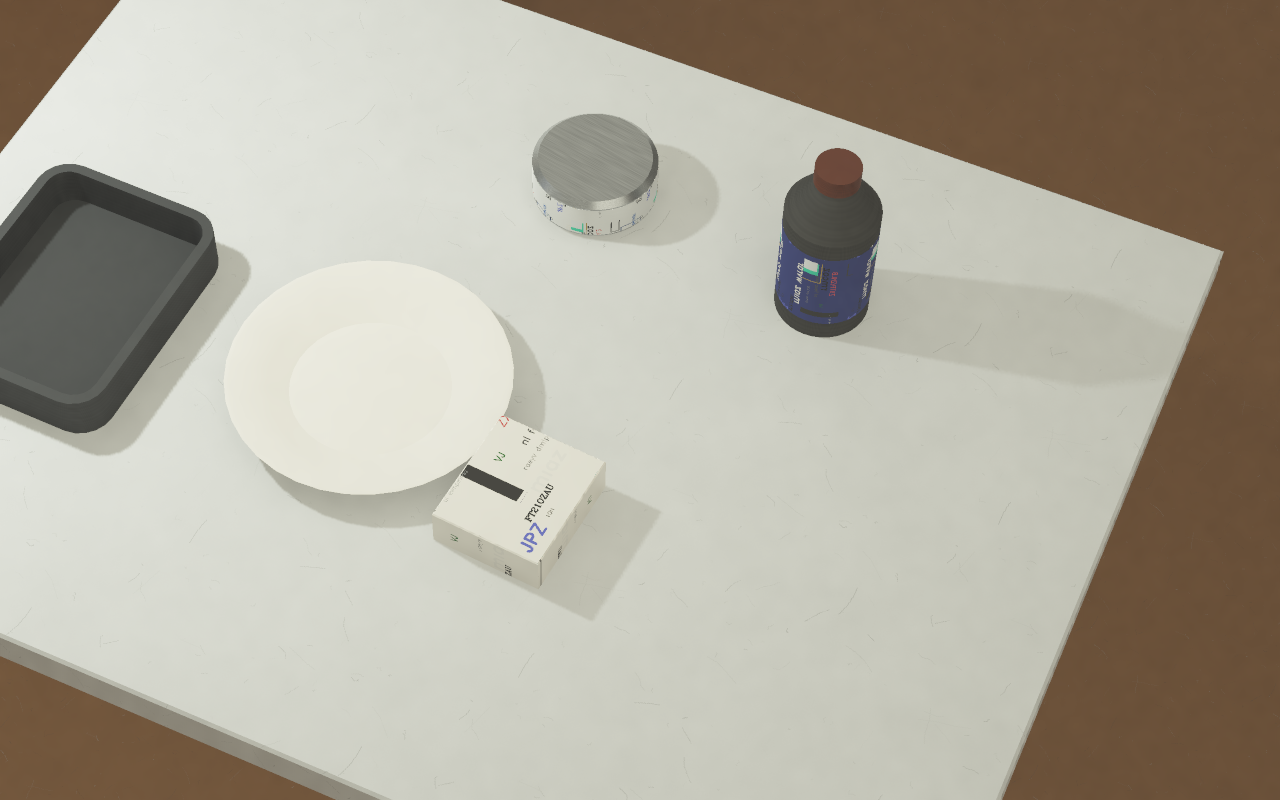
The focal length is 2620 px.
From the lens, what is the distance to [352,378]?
168.1 centimetres

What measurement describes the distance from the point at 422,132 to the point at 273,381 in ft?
0.770

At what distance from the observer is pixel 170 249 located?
5.708 feet

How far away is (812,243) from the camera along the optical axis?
5.382ft

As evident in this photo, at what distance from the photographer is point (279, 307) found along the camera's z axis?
1.697m

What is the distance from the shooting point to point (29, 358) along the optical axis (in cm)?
168.5

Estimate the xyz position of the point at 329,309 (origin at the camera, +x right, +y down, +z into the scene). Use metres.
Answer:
(-0.202, -0.059, 1.706)

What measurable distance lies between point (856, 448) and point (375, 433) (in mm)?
305

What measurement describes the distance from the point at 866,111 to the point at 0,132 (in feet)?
3.299

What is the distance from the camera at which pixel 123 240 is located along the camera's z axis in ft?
5.719

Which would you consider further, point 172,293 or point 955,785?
point 172,293

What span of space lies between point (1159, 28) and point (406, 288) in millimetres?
1694

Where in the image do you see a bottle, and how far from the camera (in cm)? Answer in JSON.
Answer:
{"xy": [828, 247], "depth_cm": 163.9}

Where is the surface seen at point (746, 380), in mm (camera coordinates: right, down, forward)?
(69, -13, 1693)

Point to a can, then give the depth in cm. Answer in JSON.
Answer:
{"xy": [595, 174], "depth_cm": 174.5}

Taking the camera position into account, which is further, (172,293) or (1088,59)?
(1088,59)

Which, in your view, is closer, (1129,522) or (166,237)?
(166,237)

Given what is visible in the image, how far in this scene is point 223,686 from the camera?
155.4 centimetres

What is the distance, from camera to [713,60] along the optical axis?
312.0 cm
